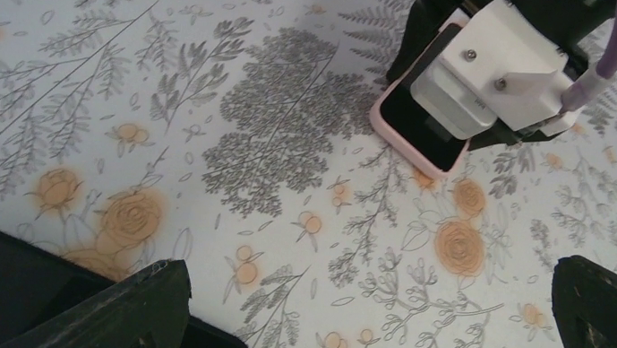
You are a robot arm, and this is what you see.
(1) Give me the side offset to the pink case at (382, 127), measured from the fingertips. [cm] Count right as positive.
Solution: 1.1
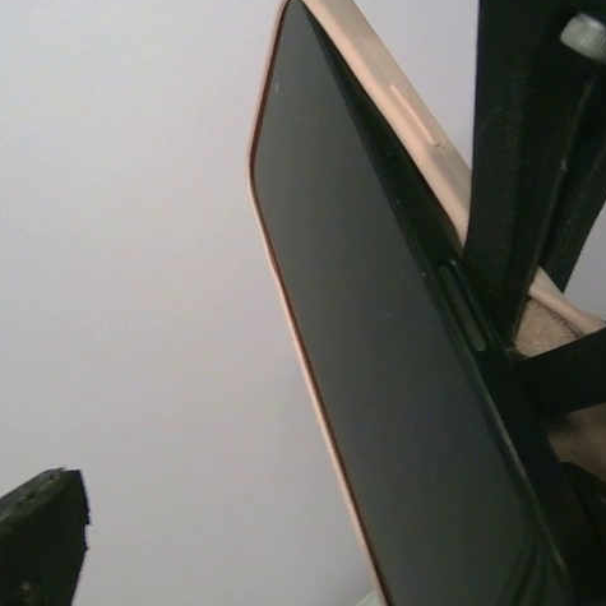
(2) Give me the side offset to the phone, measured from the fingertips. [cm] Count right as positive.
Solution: 2.9
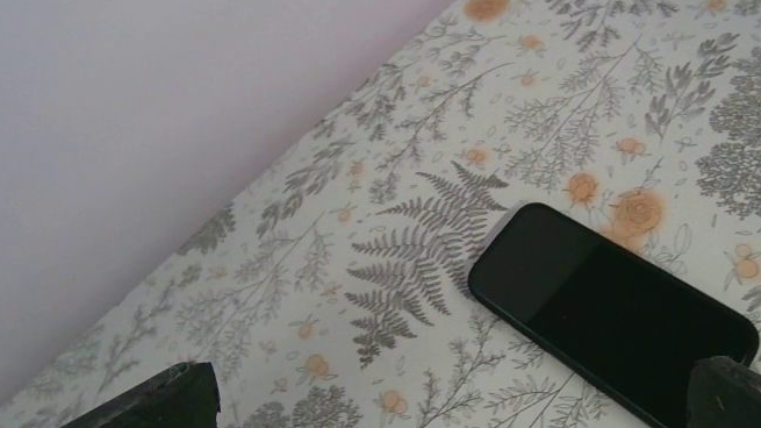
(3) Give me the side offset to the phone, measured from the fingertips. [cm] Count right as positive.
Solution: 9.9
